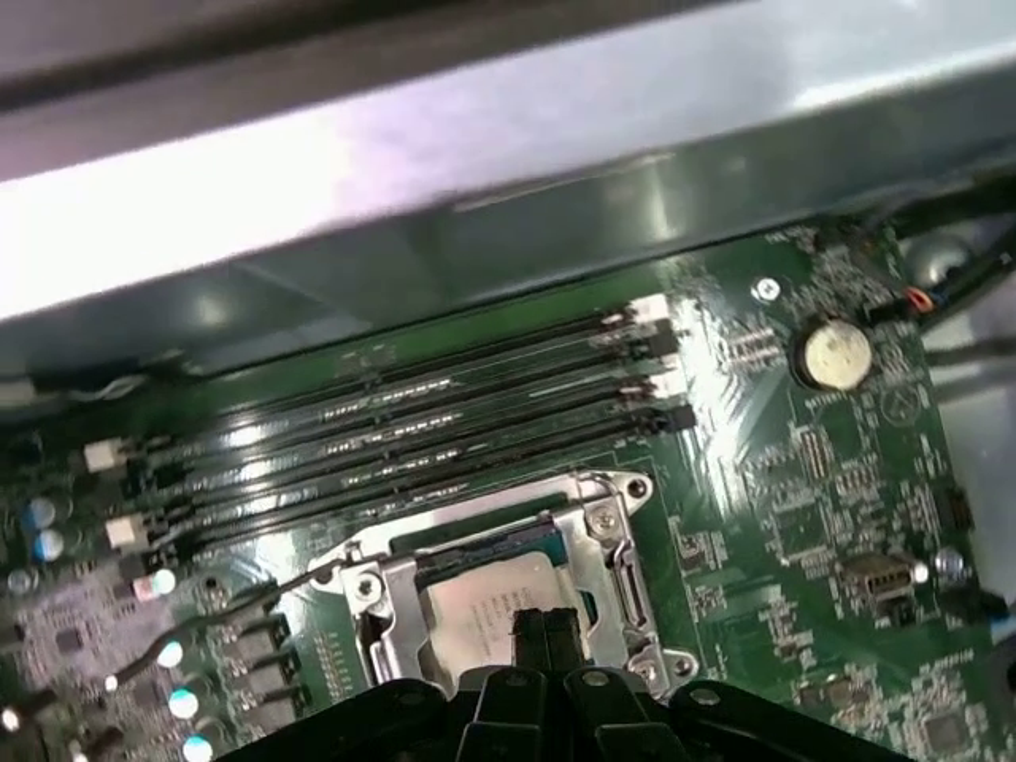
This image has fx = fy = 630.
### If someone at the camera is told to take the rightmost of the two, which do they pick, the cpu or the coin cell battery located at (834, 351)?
the coin cell battery

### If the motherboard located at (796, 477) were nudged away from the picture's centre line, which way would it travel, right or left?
right

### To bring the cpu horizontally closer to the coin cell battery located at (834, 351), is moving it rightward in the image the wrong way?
no

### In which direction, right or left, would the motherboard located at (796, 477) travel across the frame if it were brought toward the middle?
left

